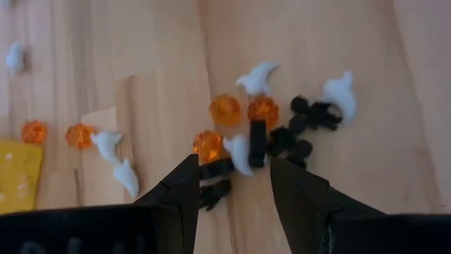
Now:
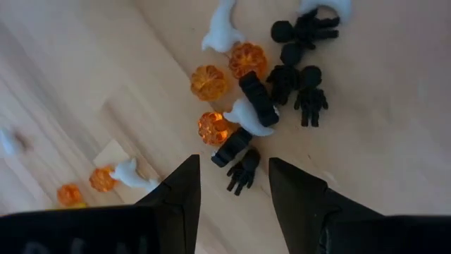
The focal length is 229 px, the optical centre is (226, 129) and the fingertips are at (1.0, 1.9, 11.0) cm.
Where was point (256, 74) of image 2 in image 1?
[266, 123]
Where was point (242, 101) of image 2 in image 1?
[243, 137]
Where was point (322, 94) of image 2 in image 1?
[305, 165]
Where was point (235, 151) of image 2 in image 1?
[216, 173]
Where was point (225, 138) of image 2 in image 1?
[212, 159]
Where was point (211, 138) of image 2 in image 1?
[201, 153]
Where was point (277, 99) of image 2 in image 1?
[271, 151]
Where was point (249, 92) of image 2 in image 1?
[253, 133]
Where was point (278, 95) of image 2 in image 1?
[273, 148]
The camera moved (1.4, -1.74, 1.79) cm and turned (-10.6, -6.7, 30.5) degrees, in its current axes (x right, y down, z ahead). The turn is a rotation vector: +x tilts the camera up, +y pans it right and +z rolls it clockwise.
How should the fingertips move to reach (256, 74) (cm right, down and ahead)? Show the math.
In image 1: (266, 123)
Lens distortion: small
With the camera's turn undone = (266, 123) rotated by (10.6, 6.7, -30.5) degrees = (274, 53)
Shift in y = 53 - 74 = -21 px
Pixels from centre = 53 - 129 = -76 px
Depth = (focal length · move down - pixels from centre · move ahead) / shift = (229 · (-1.74) - (-76) · 1.79) / (-21) = (-398.46 - (-136.04)) / (-21) = -262.42 / (-21) = 12.5 cm
Right of the camera = (x - centre x) · depth / focal length = (256 - 226) · 12.5 / 229 = 1.6 cm
Down from the camera = (y - centre y) · depth / focal length = (74 - 129) · 12.5 / 229 = -3.0 cm
From the fingertips = (right, down, depth) - fingertips = (1.6, -3.0, 12.5) - (1.0, 1.9, 11.0) = (0.6, -4.9, 1.5) cm
Would closing now pinch that exact spot? no
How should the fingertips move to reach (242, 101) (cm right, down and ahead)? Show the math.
In image 1: (243, 137)
Lens distortion: small
With the camera's turn undone = (243, 137) rotated by (10.6, 6.7, -30.5) degrees = (260, 79)
Shift in y = 79 - 101 = -22 px
Pixels from centre = 79 - 129 = -50 px
Depth = (focal length · move down - pixels from centre · move ahead) / shift = (229 · (-1.74) - (-50) · 1.79) / (-22) = (-398.46 - (-89.5)) / (-22) = -308.96 / (-22) = 14.0 cm
Right of the camera = (x - centre x) · depth / focal length = (242 - 226) · 14.0 / 229 = 1.0 cm
Down from the camera = (y - centre y) · depth / focal length = (101 - 129) · 14.0 / 229 = -1.7 cm
From the fingertips = (right, down, depth) - fingertips = (1.0, -1.7, 14.0) - (1.0, 1.9, 11.0) = (0.0, -3.6, 3.0) cm
Would closing now pinch that exact spot? no
